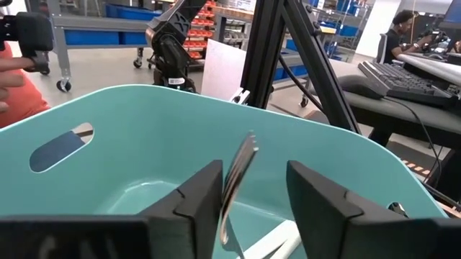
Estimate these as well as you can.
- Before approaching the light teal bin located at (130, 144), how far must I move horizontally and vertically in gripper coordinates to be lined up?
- Left 12.0 cm, down 4.4 cm.
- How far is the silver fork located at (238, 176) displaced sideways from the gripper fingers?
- Left 0.9 cm.
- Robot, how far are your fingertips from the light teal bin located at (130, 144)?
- ~18.1 cm.
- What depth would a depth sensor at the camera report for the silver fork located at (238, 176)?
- ~9.2 cm.
